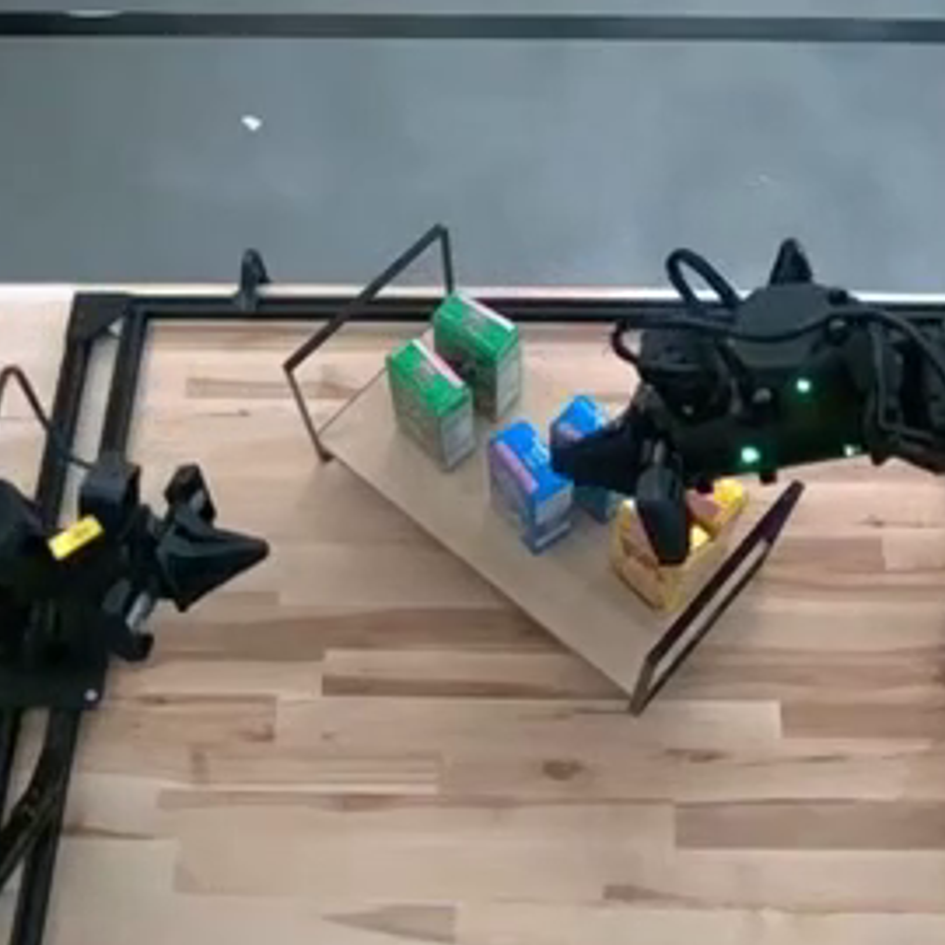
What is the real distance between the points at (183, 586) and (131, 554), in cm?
4.5
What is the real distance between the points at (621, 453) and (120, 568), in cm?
39.3
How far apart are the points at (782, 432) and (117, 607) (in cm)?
46.1
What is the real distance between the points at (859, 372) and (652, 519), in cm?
14.1
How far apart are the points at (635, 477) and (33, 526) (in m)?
0.457
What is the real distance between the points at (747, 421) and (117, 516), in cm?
45.4
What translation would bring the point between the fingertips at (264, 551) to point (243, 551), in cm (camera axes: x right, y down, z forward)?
-1.4, 0.0, -0.8
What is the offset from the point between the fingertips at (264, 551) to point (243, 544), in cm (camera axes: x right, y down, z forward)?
-1.6, -0.5, -0.2
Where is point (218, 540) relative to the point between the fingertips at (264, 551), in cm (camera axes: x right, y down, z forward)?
-3.5, -0.8, 0.2
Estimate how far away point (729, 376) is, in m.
0.694
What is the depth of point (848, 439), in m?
0.661
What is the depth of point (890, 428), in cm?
61.9
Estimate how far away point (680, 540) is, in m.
0.652
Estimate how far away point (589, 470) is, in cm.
73.4
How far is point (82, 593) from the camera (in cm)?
85.0
